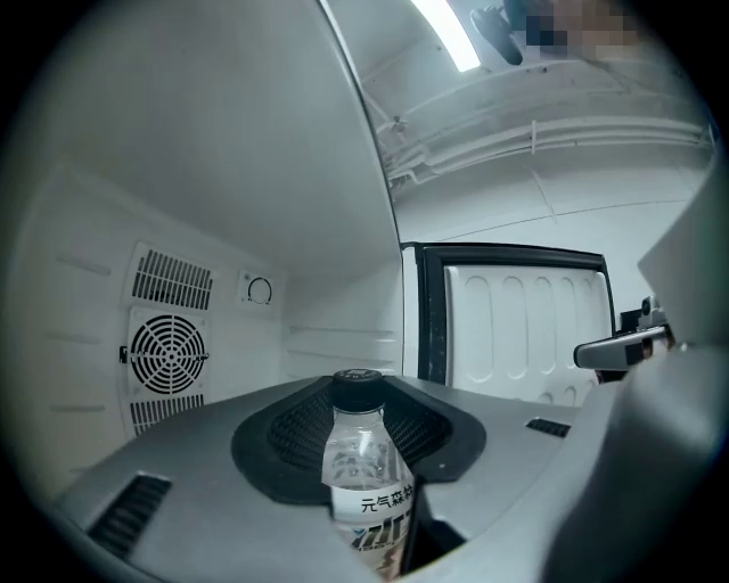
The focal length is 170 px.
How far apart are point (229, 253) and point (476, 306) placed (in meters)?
0.350

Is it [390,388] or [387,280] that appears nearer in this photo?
[390,388]

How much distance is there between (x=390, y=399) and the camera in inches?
3.56

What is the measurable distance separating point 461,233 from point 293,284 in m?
2.111

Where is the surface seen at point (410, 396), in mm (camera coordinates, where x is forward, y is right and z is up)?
(73, 22, -50)

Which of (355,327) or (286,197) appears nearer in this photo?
(286,197)

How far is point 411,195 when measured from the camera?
93.56 inches

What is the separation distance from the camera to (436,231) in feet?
6.700

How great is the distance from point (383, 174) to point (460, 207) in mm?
2335

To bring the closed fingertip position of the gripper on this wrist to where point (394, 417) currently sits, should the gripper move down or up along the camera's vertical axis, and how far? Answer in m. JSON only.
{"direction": "down", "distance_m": 0.019}

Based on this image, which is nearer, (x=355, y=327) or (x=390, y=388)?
(x=390, y=388)

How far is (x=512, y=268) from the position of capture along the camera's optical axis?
21.7 cm

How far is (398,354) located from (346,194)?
20.1 centimetres

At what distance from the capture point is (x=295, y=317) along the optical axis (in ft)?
0.921

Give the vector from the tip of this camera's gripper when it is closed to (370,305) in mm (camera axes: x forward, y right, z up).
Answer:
(139, 2, 33)

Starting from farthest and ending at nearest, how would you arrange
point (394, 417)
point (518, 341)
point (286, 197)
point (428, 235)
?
point (428, 235), point (518, 341), point (286, 197), point (394, 417)

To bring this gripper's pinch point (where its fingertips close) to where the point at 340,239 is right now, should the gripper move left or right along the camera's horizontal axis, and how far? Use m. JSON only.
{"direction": "left", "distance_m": 0.035}

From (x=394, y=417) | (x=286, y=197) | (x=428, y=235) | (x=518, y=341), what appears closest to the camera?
(x=394, y=417)

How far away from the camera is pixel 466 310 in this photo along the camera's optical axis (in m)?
0.225

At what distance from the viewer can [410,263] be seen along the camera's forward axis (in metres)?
0.251

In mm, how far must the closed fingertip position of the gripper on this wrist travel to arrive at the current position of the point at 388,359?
126

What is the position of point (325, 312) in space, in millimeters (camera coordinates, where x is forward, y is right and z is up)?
(268, -62, -34)

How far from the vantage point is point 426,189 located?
7.289ft

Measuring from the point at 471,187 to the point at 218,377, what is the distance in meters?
2.676

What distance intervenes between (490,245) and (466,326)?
130 millimetres

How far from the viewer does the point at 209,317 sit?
0.165 meters

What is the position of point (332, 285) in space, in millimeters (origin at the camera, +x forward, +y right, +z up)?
(274, -52, 10)
